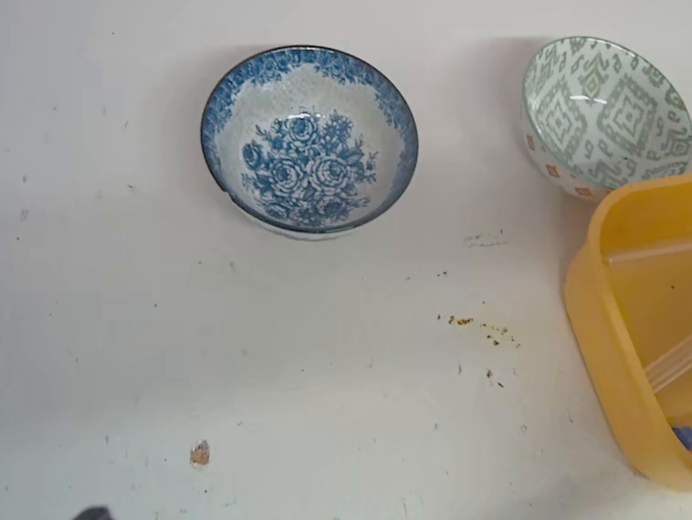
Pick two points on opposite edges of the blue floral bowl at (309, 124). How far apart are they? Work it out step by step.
Physical span ≈ 11.3 cm
Edge pixels: (240, 207), (377, 70)
Span in pixels = √((377 - 240)² + (207 - 70)²) = 194 px
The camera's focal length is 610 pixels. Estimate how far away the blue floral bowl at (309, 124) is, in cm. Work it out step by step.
Depth = focal length · physical span / span in pixels = 610 · 11.3 / 194 = 35.5 cm
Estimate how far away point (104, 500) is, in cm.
28.8
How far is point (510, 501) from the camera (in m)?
0.323
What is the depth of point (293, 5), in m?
0.464
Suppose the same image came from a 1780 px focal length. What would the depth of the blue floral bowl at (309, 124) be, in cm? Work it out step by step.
Depth = focal length · physical span / span in pixels = 1780 · 11.3 / 194 = 103.7 cm
